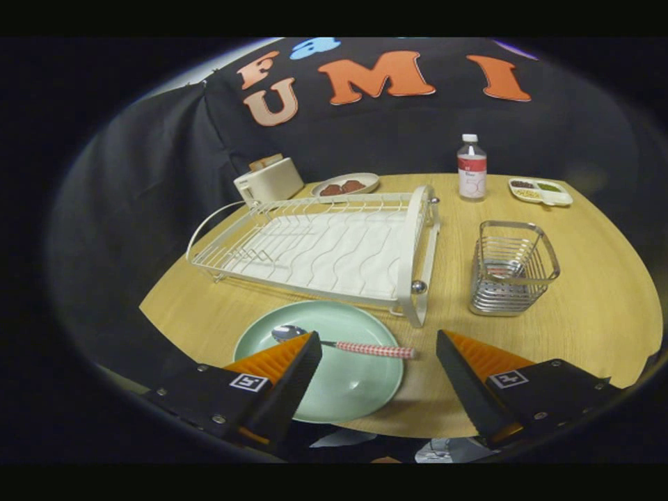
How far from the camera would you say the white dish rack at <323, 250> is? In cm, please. 42.0 cm.
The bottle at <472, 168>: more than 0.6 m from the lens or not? No.
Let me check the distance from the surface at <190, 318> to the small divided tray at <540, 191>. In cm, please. 86.7 cm.
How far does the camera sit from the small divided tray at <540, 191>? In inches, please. 14.5 in.
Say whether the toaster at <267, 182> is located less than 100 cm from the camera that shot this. Yes.
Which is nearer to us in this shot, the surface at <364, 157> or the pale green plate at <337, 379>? The pale green plate at <337, 379>.
